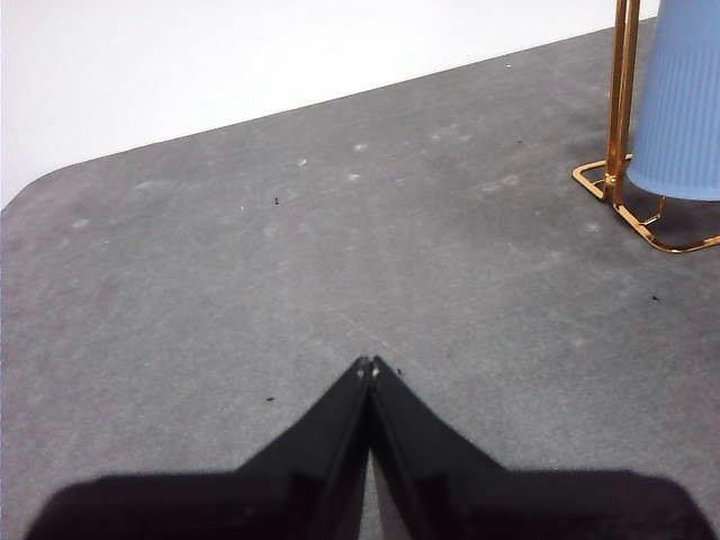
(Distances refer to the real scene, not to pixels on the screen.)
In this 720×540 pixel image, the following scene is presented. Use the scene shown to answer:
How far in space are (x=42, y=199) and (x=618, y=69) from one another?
2.011 feet

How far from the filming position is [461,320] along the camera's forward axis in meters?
0.299

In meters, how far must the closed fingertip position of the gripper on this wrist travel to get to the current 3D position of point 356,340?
0.171

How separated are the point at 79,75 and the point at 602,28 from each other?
69.5 cm

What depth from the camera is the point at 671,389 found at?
0.234 metres

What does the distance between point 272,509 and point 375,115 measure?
58.9 cm

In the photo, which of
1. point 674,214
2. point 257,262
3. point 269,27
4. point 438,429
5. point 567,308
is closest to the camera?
point 438,429

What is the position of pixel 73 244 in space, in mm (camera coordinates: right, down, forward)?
(-278, -25, 485)

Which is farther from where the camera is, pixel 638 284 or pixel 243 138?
pixel 243 138

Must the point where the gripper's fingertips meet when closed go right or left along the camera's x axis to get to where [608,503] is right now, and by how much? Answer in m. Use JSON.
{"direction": "right", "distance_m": 0.025}

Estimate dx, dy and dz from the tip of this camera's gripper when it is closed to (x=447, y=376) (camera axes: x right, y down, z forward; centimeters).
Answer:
(4.1, 2.8, 13.5)

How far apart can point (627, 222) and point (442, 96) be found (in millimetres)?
333

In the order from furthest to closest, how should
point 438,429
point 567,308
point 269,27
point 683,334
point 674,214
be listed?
point 269,27, point 674,214, point 567,308, point 683,334, point 438,429

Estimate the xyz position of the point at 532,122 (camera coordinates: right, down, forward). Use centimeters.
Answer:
(15.9, -14.4, 49.8)

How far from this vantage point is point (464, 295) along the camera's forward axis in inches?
12.43

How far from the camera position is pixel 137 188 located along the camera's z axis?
0.571 meters

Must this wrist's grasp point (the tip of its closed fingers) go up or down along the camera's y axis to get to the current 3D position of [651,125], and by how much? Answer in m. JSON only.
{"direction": "up", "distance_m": 0.106}

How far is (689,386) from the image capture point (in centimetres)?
23.3

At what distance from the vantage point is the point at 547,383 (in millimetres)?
251

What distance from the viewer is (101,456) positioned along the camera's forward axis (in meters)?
0.271

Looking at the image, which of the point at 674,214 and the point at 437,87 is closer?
the point at 674,214

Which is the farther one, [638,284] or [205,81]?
[205,81]

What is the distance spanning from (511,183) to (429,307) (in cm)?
15.6

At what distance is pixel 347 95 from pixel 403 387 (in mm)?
639

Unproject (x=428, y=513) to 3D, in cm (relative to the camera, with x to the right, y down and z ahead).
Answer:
(0.8, 3.2, 6.7)

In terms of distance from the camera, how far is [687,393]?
23.1cm

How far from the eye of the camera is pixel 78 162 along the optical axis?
2.236 feet
